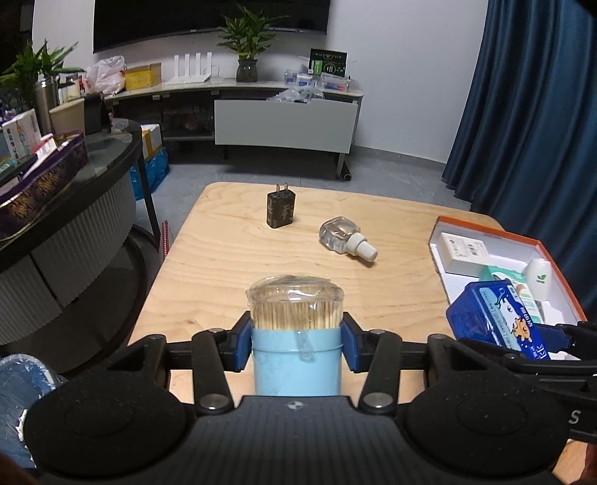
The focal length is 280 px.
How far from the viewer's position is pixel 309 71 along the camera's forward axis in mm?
1302

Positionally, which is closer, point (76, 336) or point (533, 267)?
point (533, 267)

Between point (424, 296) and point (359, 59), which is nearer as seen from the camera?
point (424, 296)

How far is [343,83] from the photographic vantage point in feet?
3.939

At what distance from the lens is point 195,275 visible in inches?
11.54

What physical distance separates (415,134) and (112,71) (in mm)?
1973

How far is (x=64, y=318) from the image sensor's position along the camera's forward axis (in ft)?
1.624

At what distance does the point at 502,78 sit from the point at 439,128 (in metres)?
0.620

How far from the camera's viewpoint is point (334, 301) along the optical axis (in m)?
0.121

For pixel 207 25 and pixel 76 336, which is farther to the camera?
pixel 207 25

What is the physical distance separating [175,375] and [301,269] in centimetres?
18.0

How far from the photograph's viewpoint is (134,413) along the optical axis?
1.87 inches

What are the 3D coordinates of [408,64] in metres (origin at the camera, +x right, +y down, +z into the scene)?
(0.653, -1.133, 1.279)

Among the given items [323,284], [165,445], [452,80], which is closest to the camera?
[165,445]

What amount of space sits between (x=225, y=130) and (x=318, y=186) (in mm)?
532

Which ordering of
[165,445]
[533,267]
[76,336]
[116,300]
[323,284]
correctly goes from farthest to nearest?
1. [116,300]
2. [76,336]
3. [533,267]
4. [323,284]
5. [165,445]

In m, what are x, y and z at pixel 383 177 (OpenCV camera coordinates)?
(0.498, -0.446, 1.529)

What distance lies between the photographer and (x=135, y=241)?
2.775 feet

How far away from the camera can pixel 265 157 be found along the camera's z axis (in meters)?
1.571

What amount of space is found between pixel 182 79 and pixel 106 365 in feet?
5.761

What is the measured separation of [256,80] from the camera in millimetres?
1226

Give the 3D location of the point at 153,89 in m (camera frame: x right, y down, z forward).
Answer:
(-0.791, -0.894, 1.160)

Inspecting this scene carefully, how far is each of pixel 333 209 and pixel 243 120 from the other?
0.932 metres
